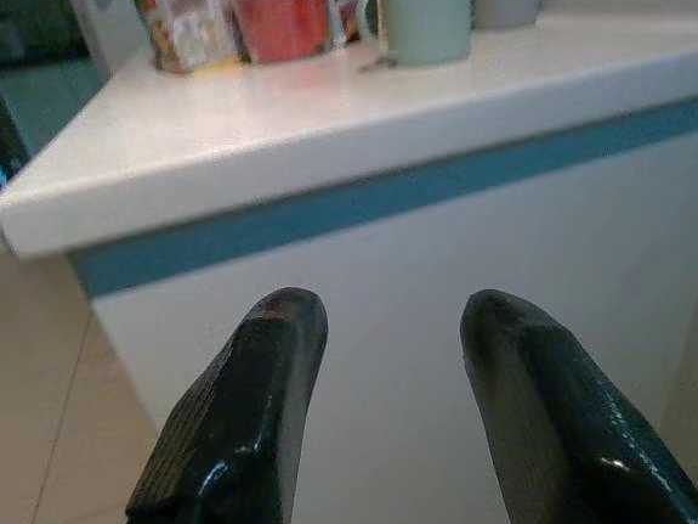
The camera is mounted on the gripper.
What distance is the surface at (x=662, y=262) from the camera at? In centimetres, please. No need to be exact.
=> 49 centimetres.
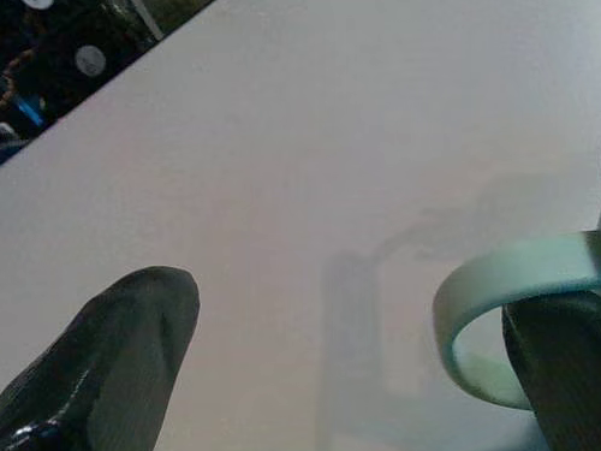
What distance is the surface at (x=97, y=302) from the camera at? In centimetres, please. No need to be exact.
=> 8 centimetres.
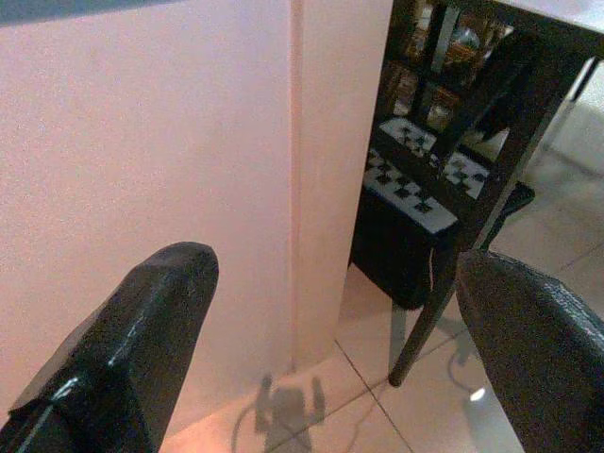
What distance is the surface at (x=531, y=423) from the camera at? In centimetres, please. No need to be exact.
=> 7 centimetres.
